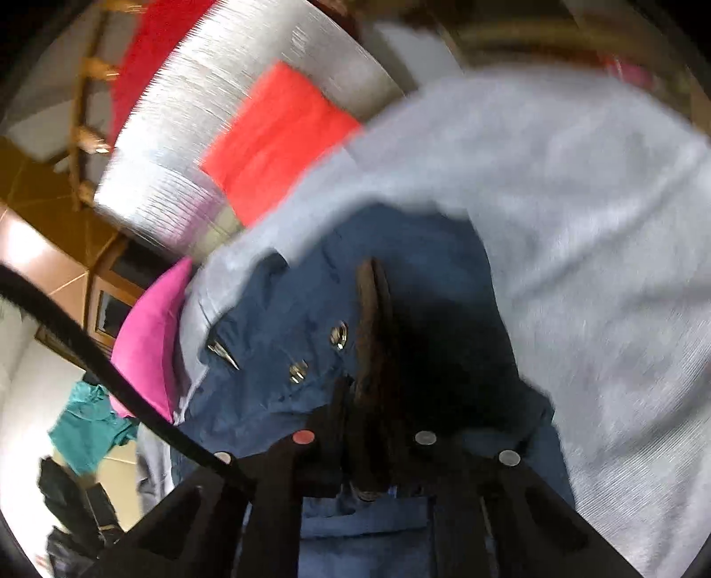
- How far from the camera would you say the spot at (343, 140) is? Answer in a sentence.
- From the viewpoint of this photo, the spot at (343, 140) is 0.541 m away.
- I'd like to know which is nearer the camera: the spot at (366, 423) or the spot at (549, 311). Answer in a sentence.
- When the spot at (366, 423) and the spot at (549, 311) are compared by distance to the camera, the closer is the spot at (366, 423).
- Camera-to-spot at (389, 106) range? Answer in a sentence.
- The spot at (389, 106) has a depth from the camera of 0.663 m.
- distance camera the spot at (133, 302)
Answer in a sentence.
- The z-distance from the camera to the spot at (133, 302) is 0.751 m.
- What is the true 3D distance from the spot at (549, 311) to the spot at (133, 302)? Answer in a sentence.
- The spot at (549, 311) and the spot at (133, 302) are 1.118 m apart.
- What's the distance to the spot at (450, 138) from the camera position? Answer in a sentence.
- From the viewpoint of this photo, the spot at (450, 138) is 0.254 m away.
